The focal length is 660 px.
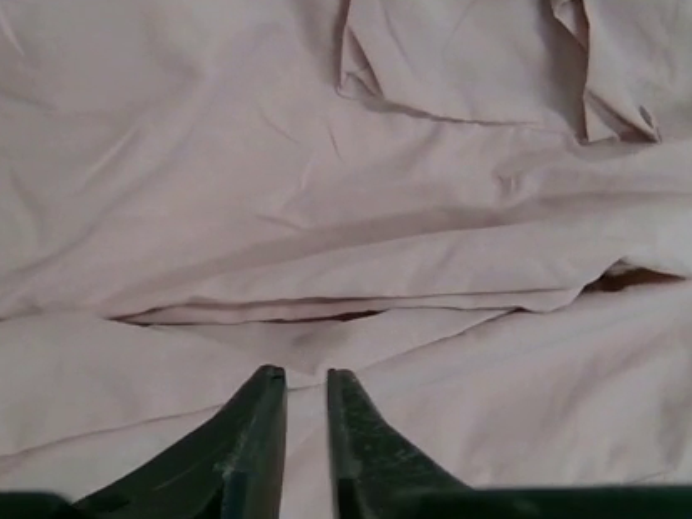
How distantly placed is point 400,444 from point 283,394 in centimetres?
5.5

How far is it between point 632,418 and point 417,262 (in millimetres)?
191

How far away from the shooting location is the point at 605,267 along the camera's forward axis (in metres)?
0.36

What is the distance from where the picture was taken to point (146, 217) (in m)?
0.29

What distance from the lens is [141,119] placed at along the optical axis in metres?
0.29

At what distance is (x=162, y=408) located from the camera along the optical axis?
0.27m

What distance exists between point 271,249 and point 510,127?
172mm

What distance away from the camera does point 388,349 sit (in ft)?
1.01

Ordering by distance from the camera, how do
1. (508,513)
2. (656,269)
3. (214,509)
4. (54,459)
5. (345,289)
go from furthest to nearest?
(656,269) → (345,289) → (54,459) → (214,509) → (508,513)

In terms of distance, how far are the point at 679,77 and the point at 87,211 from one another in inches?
16.05

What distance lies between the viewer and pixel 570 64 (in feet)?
1.37

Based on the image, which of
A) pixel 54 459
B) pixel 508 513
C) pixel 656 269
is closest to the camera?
pixel 508 513

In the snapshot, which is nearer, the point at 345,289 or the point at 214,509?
the point at 214,509

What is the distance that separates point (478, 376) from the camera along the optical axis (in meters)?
0.34

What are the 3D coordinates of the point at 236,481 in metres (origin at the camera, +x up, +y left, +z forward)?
(-0.028, 0.014, 0.081)

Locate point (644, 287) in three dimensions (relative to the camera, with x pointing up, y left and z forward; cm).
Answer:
(-1.7, -17.8, 39.3)

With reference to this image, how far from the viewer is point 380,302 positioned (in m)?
0.32

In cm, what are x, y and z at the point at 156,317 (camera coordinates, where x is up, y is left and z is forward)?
(-2.6, 8.4, 28.6)

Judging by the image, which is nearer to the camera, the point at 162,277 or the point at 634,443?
the point at 162,277

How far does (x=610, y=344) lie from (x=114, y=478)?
11.16 inches

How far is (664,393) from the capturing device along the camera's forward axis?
43.5 centimetres

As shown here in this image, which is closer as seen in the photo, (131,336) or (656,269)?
(131,336)

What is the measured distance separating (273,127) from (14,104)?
0.378 ft
